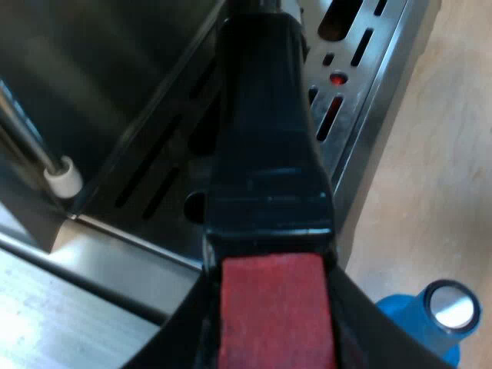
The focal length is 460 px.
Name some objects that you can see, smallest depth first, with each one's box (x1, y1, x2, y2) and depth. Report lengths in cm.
blue cylindrical object: [377, 280, 481, 367]; 19.6 cm
stainless steel espresso machine: [0, 0, 440, 324]; 23.4 cm
metal drip tray: [79, 0, 440, 268]; 23.6 cm

